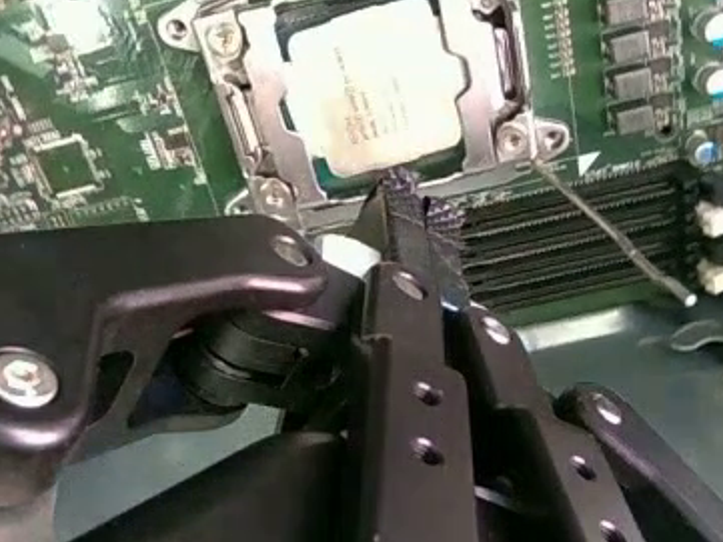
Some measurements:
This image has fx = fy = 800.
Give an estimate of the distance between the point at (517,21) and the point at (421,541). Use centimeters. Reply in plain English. Close to 16.7cm.
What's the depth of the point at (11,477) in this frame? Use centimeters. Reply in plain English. Looks like 6.7cm.
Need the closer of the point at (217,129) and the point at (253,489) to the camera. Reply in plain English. the point at (253,489)
